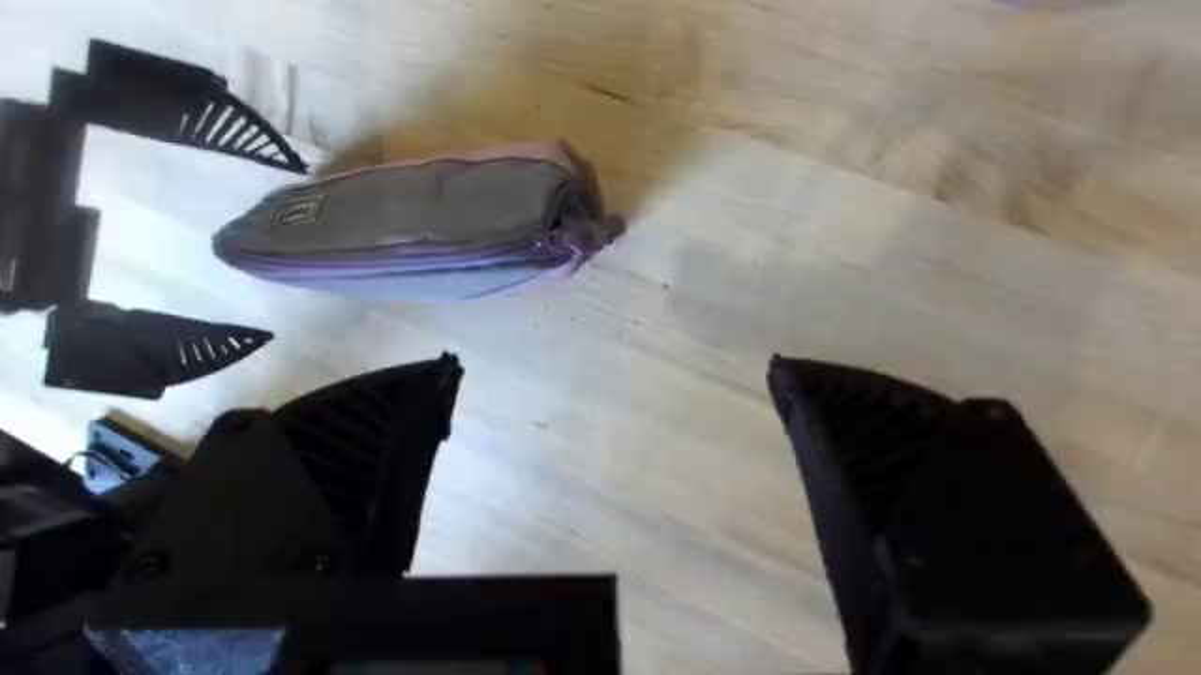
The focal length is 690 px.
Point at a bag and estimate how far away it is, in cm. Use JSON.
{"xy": [481, 224], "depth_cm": 35.4}
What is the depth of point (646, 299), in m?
0.411
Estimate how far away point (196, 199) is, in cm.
50.8
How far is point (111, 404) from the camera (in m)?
0.592
